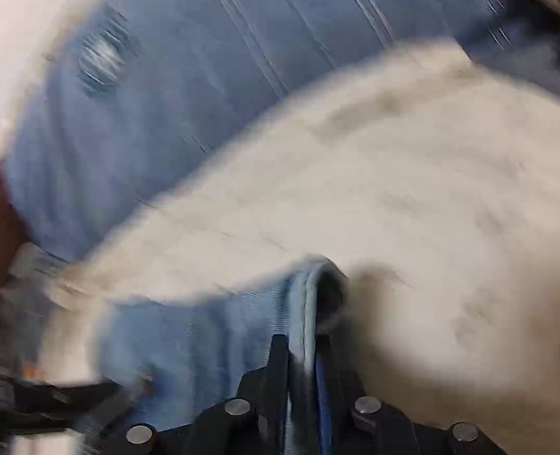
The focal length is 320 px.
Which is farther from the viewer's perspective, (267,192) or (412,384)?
(267,192)

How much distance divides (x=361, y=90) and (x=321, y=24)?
145 mm

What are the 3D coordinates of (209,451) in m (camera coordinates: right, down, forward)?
(-0.017, 0.050, 0.059)

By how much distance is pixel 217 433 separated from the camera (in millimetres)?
66

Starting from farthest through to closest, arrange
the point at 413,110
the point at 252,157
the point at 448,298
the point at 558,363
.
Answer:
the point at 252,157, the point at 413,110, the point at 448,298, the point at 558,363

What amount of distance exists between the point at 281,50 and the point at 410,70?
19.2 centimetres

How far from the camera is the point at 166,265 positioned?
337mm

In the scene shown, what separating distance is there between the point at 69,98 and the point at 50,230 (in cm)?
32.8

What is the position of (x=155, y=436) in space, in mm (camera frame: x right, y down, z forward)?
(-32, 51, 64)

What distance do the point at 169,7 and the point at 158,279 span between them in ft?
1.333

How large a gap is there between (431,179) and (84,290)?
619mm

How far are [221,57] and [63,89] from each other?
0.353 meters

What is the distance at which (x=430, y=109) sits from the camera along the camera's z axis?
0.728 ft

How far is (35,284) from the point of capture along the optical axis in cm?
58.6

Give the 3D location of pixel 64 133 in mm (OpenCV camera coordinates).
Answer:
(-432, -199, 522)

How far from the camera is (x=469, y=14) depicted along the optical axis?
28.6cm

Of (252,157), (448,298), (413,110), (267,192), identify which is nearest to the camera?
(448,298)

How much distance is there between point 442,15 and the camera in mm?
300

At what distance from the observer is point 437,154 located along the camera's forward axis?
0.609ft

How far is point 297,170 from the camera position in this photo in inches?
11.21

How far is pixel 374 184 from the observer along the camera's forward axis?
0.674ft

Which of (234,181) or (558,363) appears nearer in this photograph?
(558,363)

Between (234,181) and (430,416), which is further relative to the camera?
(234,181)
